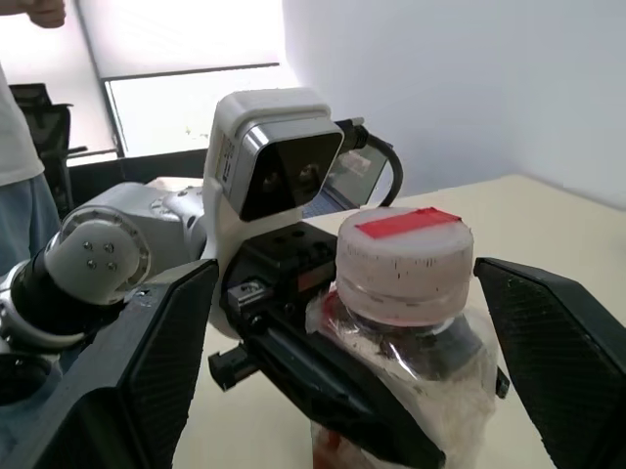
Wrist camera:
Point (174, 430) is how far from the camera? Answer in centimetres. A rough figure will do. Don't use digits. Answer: Seven centimetres
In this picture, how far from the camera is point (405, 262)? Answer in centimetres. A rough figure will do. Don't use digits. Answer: Nine centimetres
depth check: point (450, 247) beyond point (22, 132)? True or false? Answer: False
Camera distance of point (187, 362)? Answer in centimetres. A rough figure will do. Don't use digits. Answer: Eight centimetres
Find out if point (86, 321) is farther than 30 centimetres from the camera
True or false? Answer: False
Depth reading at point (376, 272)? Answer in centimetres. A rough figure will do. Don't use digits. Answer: Nine centimetres
